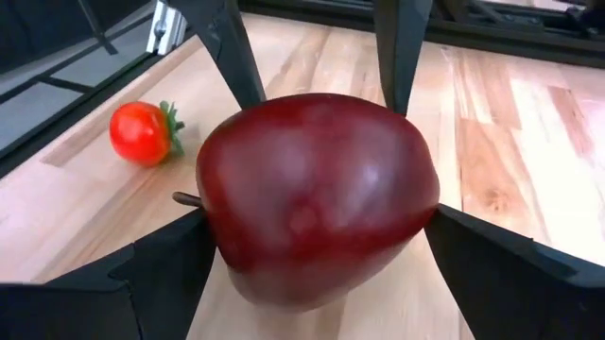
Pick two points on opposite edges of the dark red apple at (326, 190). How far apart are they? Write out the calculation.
Actual span ≈ 6.9 cm
Edge pixels: (214, 233), (428, 152)
Span in pixels = sqrt((428 - 214)^2 + (233 - 152)^2) = 229 px
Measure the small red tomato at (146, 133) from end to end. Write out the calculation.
Actual span ≈ 3.2 cm
Edge pixels: (146, 103), (146, 165)
Span in pixels = 165 - 103 = 62 px
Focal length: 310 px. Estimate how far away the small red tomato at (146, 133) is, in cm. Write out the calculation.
Depth = focal length * actual span / span in pixels = 310 * 3.2 / 62 = 16.0 cm
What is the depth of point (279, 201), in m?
0.079
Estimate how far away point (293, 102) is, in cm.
9.5
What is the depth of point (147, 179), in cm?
16.4
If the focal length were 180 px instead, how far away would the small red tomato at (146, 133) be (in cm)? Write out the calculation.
Depth = focal length * actual span / span in pixels = 180 * 3.2 / 62 = 9.3 cm
